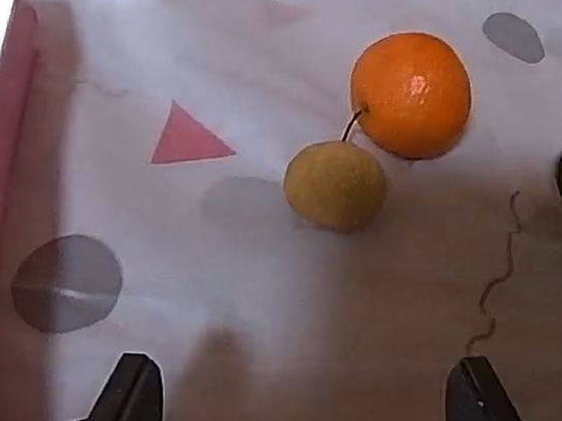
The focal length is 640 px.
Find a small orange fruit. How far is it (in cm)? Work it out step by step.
Location: (408, 90)
Edge pixels: (410, 32), (410, 158)
Span in pixels = 158 − 32 = 126 px
Real span ≈ 4.1 cm
Distance = focal length × real span ÷ span in pixels = 640 × 4.1 ÷ 126 = 20.8 cm
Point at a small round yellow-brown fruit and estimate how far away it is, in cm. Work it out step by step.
Location: (333, 183)
Edge pixels: (287, 168), (382, 200)
Span in pixels = √((382 − 287)² + (200 − 168)²) = 100 px
Real span ≈ 2.9 cm
Distance = focal length × real span ÷ span in pixels = 640 × 2.9 ÷ 100 = 18.6 cm
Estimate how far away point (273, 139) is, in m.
0.208
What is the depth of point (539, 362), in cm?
17.0
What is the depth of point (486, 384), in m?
0.100
